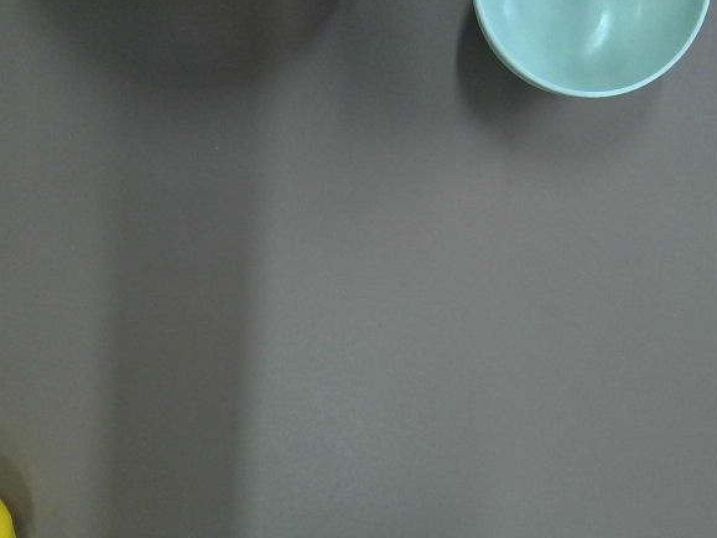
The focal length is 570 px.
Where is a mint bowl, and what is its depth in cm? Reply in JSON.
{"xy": [592, 14], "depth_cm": 36.3}
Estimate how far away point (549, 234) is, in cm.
37.8
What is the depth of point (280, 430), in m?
0.375
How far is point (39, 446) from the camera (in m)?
0.366
